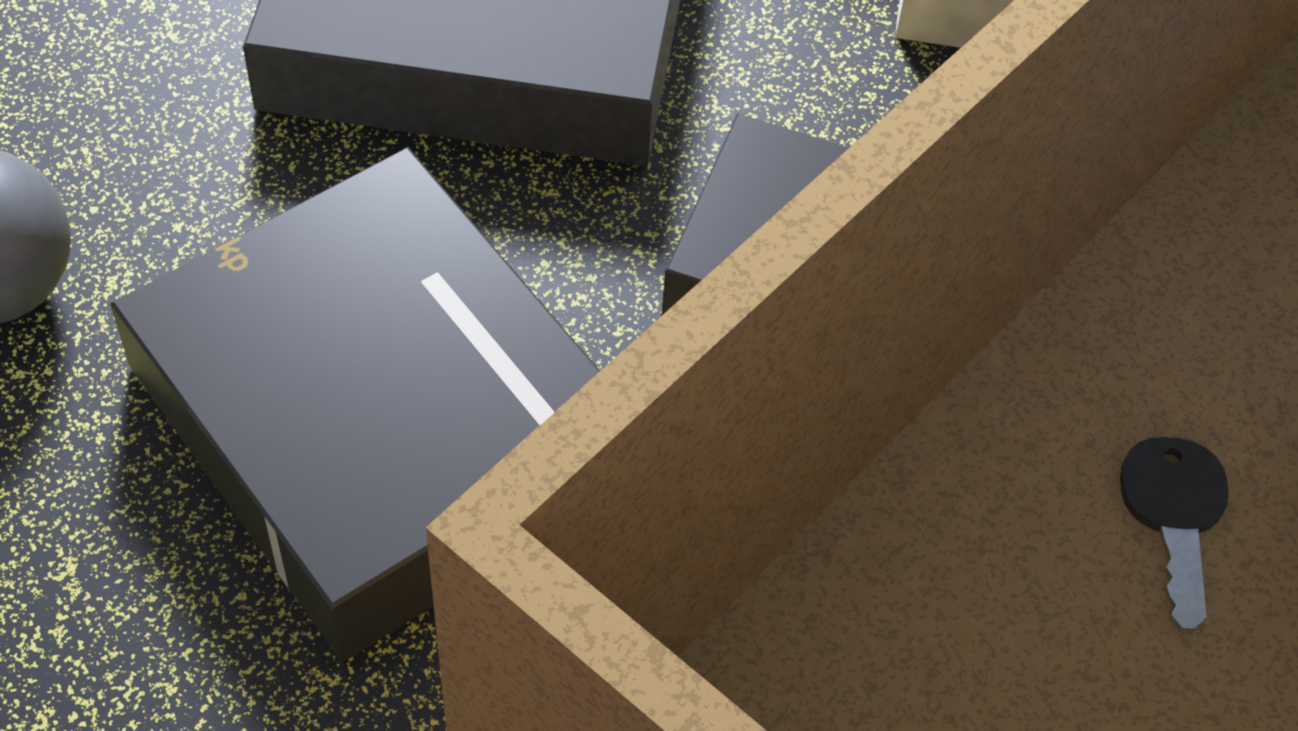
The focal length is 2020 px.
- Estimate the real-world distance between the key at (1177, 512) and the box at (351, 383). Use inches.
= 7.2
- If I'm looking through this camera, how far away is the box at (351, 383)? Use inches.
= 16.9
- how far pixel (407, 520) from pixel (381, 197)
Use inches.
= 3.3
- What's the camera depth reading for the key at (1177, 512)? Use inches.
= 17.5
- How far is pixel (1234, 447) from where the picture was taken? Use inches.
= 18.0
